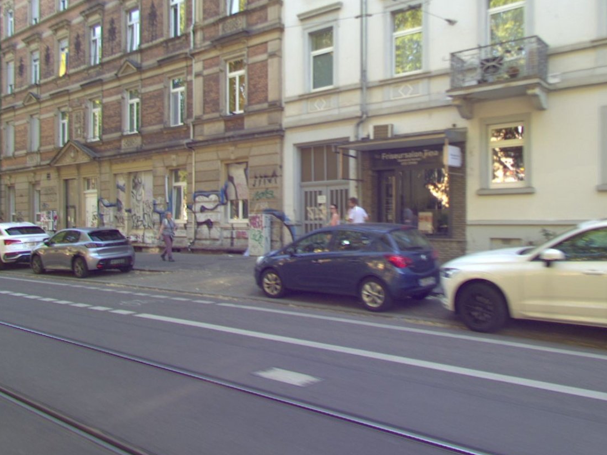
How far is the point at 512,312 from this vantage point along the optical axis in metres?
7.91

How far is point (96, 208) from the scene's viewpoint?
88.0 feet

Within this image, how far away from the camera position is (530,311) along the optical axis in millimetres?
7714

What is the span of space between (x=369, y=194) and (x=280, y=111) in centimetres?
467

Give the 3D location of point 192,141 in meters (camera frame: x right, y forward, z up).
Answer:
(-4.45, 22.08, 3.34)

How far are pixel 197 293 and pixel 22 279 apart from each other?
764cm

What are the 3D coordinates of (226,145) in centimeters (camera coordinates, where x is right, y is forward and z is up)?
(-290, 2076, 302)

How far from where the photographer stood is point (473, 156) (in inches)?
595

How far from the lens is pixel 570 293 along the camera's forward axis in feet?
24.1

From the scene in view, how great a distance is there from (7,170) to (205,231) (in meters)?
18.3

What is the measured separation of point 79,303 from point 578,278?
29.4 ft

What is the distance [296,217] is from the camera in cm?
1889

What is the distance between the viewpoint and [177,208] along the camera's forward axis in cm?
2398

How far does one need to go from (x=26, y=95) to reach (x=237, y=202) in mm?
18338

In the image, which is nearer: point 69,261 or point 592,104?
point 592,104

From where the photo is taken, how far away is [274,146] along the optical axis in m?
19.3

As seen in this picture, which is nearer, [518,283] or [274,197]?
[518,283]

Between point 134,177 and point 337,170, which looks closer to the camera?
point 337,170

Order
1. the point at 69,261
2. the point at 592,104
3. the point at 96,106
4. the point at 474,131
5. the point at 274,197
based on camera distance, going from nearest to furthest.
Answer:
1. the point at 592,104
2. the point at 474,131
3. the point at 69,261
4. the point at 274,197
5. the point at 96,106

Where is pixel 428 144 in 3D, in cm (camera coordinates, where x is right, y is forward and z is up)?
(355, 1584, 230)

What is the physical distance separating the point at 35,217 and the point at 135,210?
32.0 ft

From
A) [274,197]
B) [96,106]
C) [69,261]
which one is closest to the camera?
[69,261]

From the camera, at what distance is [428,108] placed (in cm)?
1580
